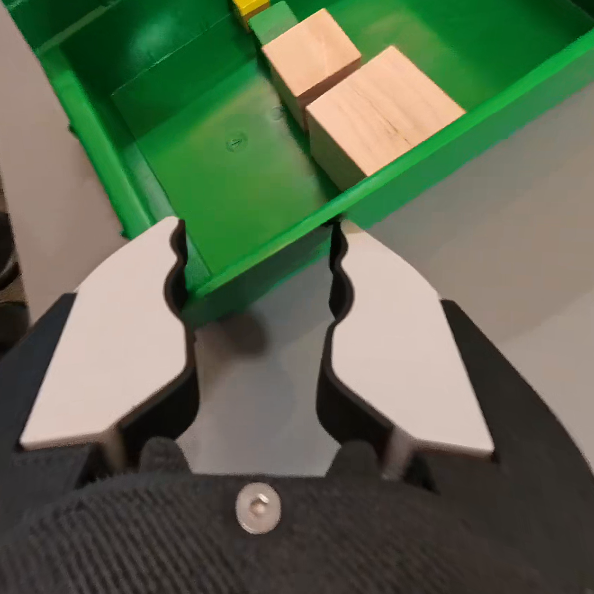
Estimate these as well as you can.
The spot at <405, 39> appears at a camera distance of 21.8 cm.
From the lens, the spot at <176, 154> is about 22.4 cm away.
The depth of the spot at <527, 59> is 20.8 cm.
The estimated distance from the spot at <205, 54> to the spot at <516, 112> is 19.1 cm.
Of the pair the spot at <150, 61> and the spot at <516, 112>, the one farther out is the spot at <150, 61>.
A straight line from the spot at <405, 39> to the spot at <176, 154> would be 15.6 cm long.
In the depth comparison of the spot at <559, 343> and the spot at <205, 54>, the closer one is the spot at <559, 343>.
